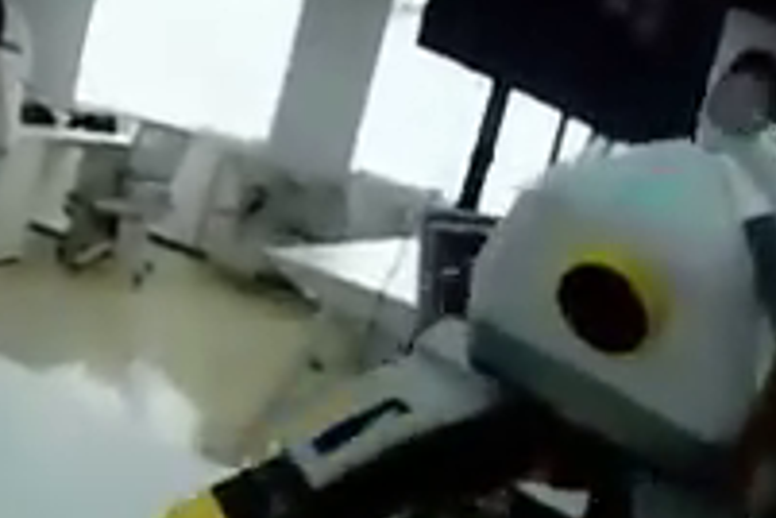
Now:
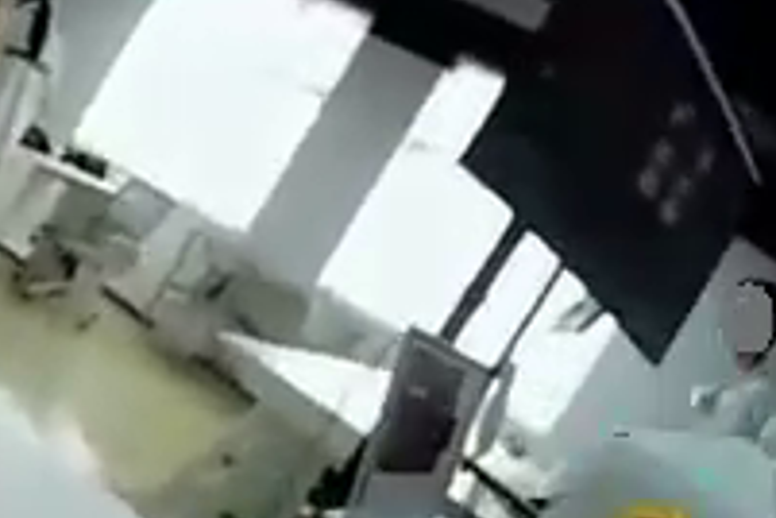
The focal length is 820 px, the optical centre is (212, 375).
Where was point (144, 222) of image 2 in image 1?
[168, 161]
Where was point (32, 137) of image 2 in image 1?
[34, 114]
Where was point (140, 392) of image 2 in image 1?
[214, 325]
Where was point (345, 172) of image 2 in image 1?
[345, 54]
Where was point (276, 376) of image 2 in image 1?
[327, 274]
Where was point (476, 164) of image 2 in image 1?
[432, 42]
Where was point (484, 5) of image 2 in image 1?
out of view
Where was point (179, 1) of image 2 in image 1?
out of view
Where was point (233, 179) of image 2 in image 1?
[240, 94]
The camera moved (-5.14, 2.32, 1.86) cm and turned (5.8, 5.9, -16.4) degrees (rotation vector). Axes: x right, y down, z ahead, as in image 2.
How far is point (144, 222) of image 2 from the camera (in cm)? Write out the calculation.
Same point in image 1: (168, 161)
Lens distortion: small
Without the rotation = (168, 161) rotated by (-5.8, -5.9, 16.4) degrees = (135, 230)
Disparity in x = 135 − 144 = -9 px, too small to triangulate
Estimated depth ≈ 504.5 cm
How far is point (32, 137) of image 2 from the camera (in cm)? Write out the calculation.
Same point in image 1: (34, 114)
Lens distortion: too large to triangulate
Estimated depth ≈ 477.7 cm
